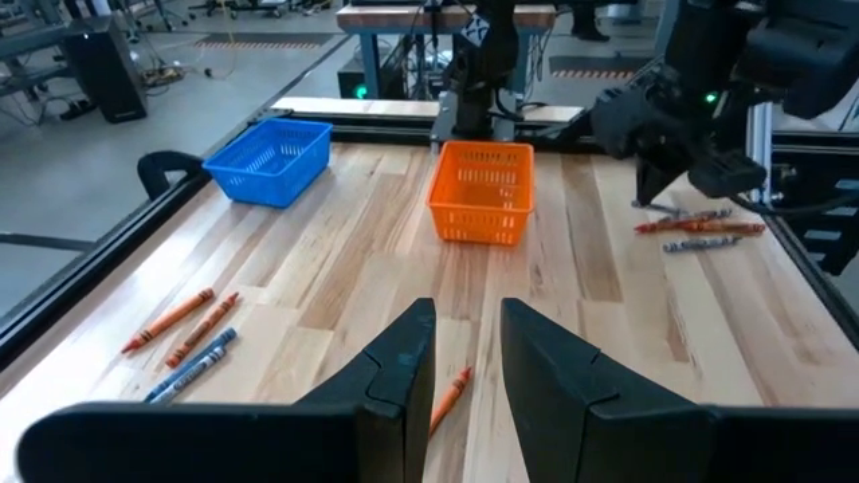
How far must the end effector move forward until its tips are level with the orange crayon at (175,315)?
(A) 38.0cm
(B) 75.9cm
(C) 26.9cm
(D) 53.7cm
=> (C) 26.9cm
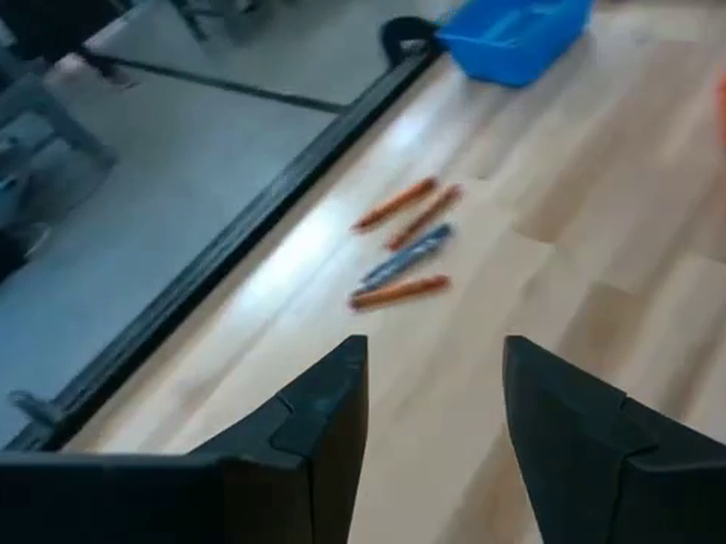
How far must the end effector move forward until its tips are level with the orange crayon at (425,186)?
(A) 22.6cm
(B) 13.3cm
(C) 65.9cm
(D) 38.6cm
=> (D) 38.6cm
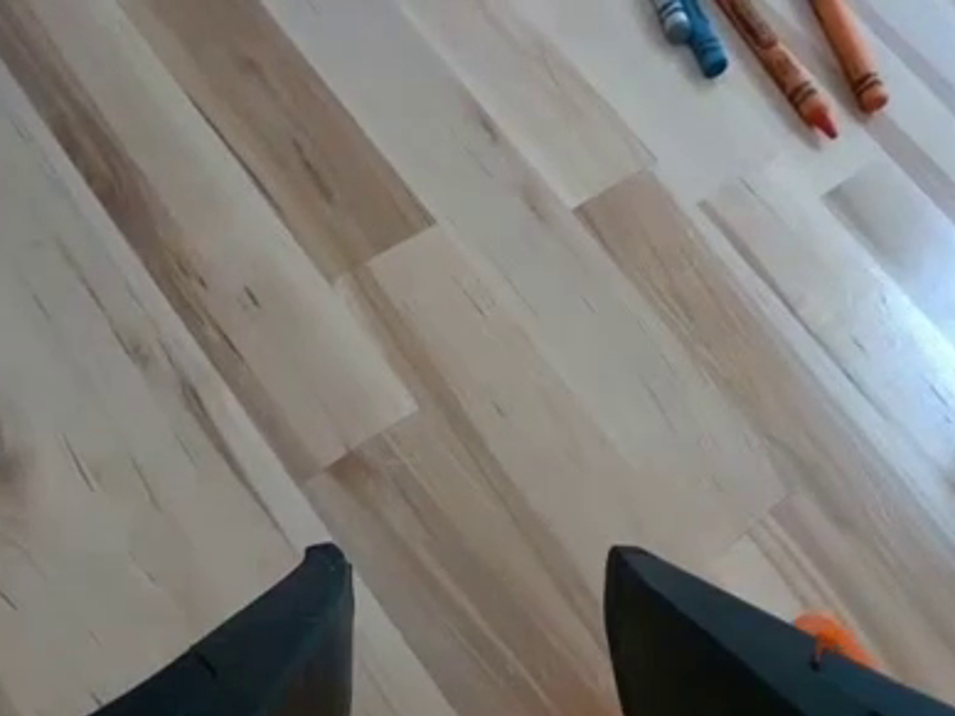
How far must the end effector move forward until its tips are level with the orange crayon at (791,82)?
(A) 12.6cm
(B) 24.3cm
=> (B) 24.3cm
